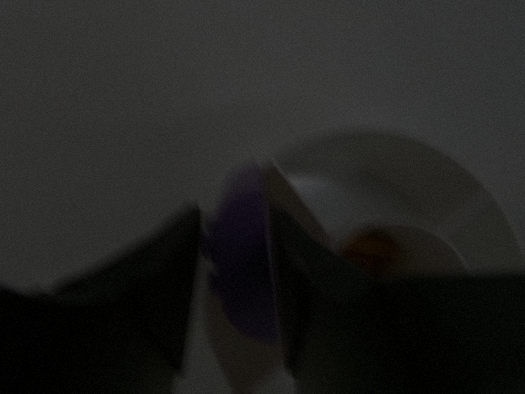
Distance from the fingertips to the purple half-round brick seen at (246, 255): 19 mm.
